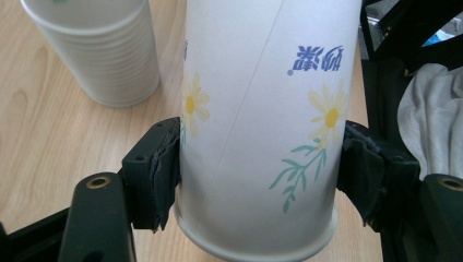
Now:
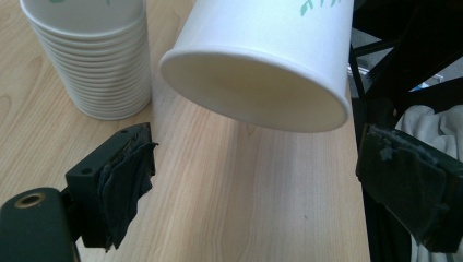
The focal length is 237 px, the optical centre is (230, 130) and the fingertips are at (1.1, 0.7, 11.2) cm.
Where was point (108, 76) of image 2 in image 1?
[118, 68]
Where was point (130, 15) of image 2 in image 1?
[130, 5]
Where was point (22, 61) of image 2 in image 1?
[28, 54]
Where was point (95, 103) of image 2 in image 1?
[108, 93]
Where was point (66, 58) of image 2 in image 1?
[76, 55]
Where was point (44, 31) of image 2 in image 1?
[51, 31]
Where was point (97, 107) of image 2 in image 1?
[110, 96]
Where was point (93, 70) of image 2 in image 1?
[103, 64]
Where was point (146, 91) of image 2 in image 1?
[155, 75]
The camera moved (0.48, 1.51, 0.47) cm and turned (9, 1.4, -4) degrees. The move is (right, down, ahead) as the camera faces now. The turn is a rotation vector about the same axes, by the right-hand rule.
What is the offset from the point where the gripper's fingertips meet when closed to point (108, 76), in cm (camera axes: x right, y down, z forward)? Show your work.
Match in image 1: (118, 68)
Lens distortion: small
Without the rotation = (118, 68) rotated by (-9, -1.4, 4) degrees = (118, 98)
Parallax in y = 98 − 76 = 22 px
Pixels from centre = 98 − 130 = -32 px
Depth = (focal length × move down − pixels from centre × move ahead) ÷ parallax = (237 × 1.51 − (-32) × 0.47) ÷ 22 = (357.87 − (-15.04)) ÷ 22 = 372.91 ÷ 22 = 17.0 cm
Right of the camera = (x − centre x) × depth ÷ focal length = (108 − 230) × 17.0 ÷ 237 = -8.8 cm
Down from the camera = (y − centre y) × depth ÷ focal length = (76 − 130) × 17.0 ÷ 237 = -3.9 cm
From the fingertips = (right, down, depth) − fingertips = (-8.8, -3.9, 17.0) − (1.1, 0.7, 11.2) = (-9.9, -4.6, 5.8) cm
Between the fingers? no
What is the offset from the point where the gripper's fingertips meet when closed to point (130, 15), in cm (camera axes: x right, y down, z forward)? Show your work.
Match in image 1: (130, 5)
Lens distortion: small
Without the rotation = (130, 5) rotated by (-9, -1.4, 4) degrees = (137, 42)
Parallax in y = 42 − 15 = 27 px
Pixels from centre = 42 − 130 = -88 px
Depth = (focal length × move down − pixels from centre × move ahead) ÷ parallax = (237 × 1.51 − (-88) × 0.47) ÷ 27 = (357.87 − (-41.36)) ÷ 27 = 399.23 ÷ 27 = 14.8 cm
Right of the camera = (x − centre x) × depth ÷ focal length = (130 − 230) × 14.8 ÷ 237 = -6.2 cm
Down from the camera = (y − centre y) × depth ÷ focal length = (15 − 130) × 14.8 ÷ 237 = -7.2 cm
From the fingertips = (right, down, depth) − fingertips = (-6.2, -7.2, 14.8) − (1.1, 0.7, 11.2) = (-7.3, -7.9, 3.6) cm
Between the fingers? no
